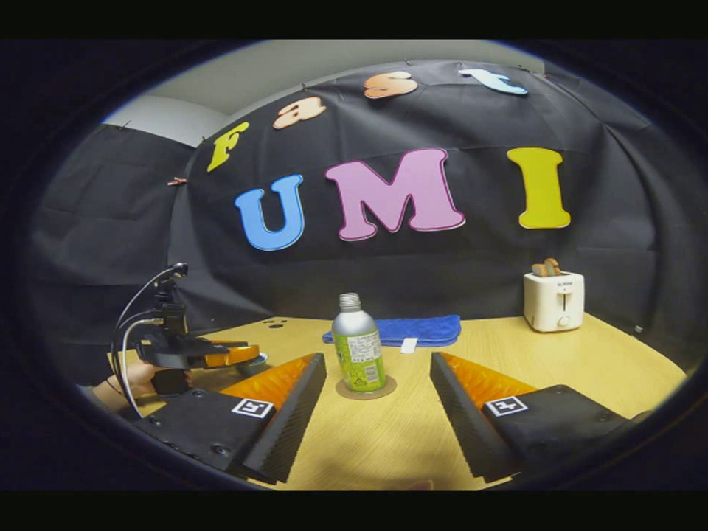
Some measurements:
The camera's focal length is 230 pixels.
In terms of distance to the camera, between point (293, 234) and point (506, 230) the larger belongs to point (293, 234).
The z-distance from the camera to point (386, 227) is 624 mm.
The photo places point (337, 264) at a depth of 713 mm.
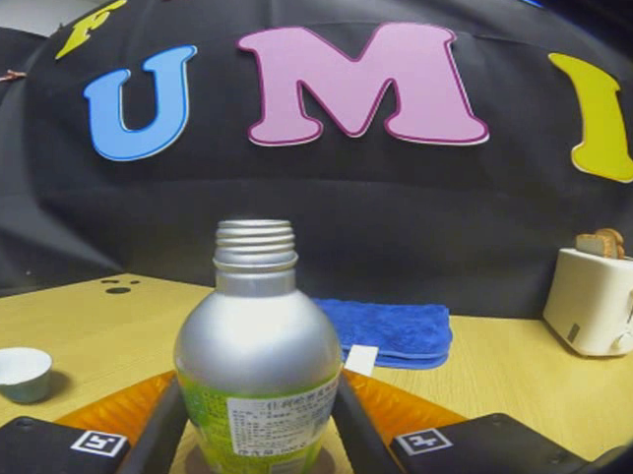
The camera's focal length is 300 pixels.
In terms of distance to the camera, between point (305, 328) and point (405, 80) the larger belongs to point (405, 80).
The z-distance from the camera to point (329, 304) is 464 mm.
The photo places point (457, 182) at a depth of 405 mm.
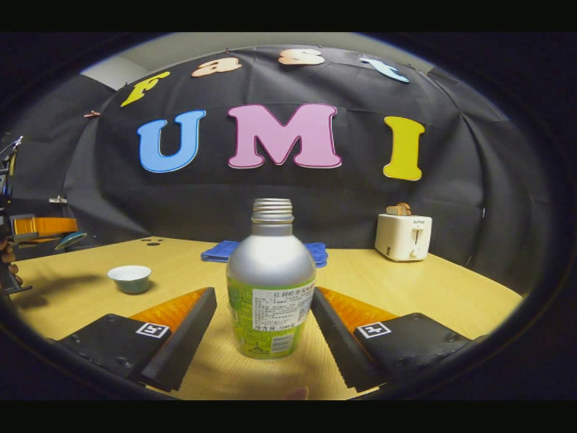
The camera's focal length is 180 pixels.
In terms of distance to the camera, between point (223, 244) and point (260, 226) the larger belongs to point (223, 244).
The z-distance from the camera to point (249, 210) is 614 mm.
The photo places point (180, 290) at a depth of 261 mm.
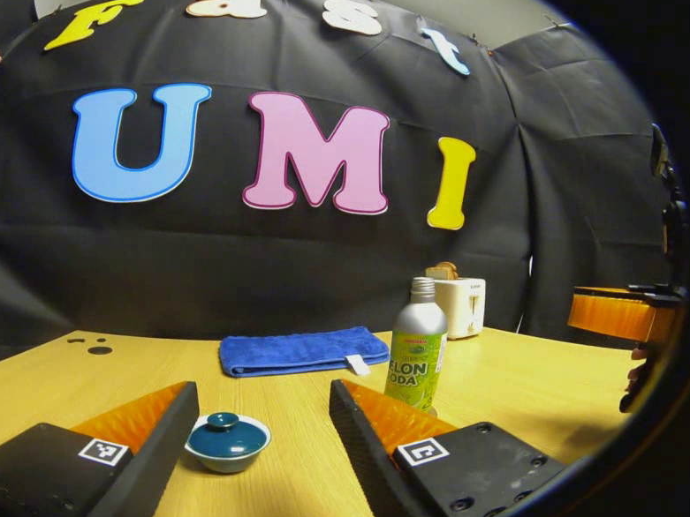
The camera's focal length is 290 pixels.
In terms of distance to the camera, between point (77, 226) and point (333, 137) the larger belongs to point (333, 137).
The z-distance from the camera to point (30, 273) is 369 mm.
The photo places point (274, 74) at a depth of 598 mm.
